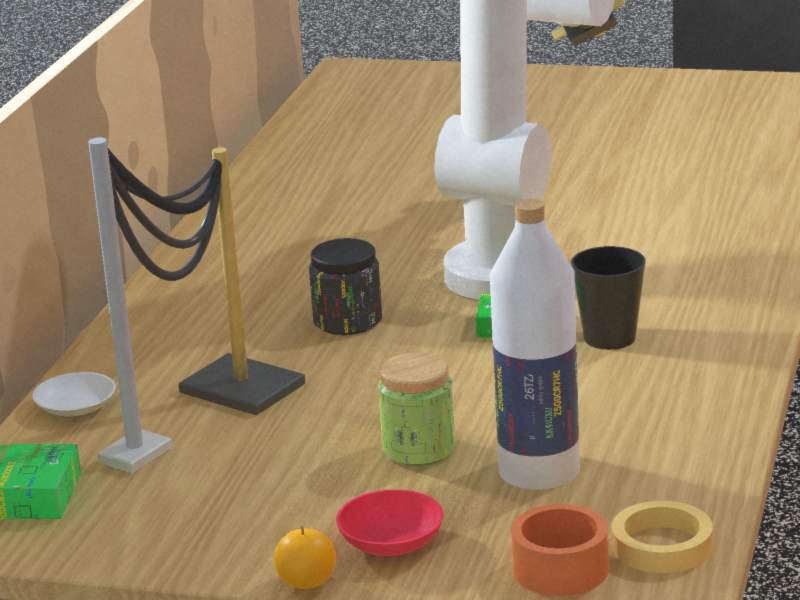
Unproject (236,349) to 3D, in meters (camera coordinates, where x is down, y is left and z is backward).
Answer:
(0.058, 0.191, -2.626)

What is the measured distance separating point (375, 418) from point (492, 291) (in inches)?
11.78

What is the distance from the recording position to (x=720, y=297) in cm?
281.0

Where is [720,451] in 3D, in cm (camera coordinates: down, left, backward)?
(16.5, -34.9, -245.4)

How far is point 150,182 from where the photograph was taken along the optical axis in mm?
3135

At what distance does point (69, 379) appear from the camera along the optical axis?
2671mm

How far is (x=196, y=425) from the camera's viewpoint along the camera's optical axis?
2580 mm

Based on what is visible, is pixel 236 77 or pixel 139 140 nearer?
pixel 139 140

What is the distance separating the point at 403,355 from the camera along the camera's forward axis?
2.477 meters

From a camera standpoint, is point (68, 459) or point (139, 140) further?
point (139, 140)

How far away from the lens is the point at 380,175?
3.248 m

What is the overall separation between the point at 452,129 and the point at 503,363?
52.9 centimetres

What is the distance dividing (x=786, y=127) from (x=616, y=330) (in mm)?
777

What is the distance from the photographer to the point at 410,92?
356.3 cm

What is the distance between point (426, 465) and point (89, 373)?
45.8 centimetres

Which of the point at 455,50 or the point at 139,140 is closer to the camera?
the point at 139,140

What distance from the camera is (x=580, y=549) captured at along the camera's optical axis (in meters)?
2.195
